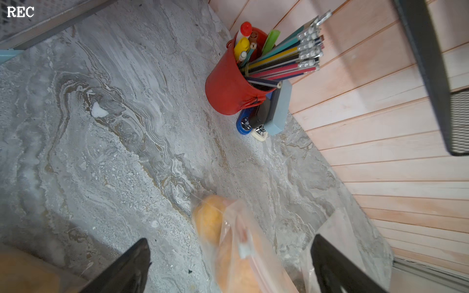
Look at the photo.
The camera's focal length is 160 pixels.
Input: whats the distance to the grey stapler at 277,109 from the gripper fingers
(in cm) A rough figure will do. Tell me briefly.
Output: It's 28 centimetres.
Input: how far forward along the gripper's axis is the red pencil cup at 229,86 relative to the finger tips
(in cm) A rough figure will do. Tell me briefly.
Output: Roughly 21 centimetres ahead of the tips.
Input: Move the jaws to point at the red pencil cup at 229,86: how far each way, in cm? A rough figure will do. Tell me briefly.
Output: Correction is 0 centimetres to the left and 5 centimetres up.
